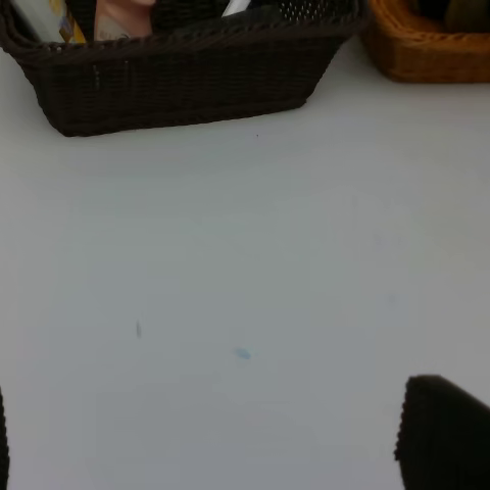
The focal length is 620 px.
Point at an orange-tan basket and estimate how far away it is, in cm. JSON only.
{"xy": [435, 56], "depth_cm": 45.3}
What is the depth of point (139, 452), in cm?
29.1
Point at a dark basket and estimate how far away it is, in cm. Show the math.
Location: (180, 77)
Opposite edges: (21, 67), (326, 67)
Size in pixels = 326 − 21 = 305 px
Real size ≈ 19.8 cm
Depth = focal length × real size / size in pixels = 620 × 19.8 / 305 = 40.2 cm
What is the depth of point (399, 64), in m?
0.463
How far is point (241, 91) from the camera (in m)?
0.422
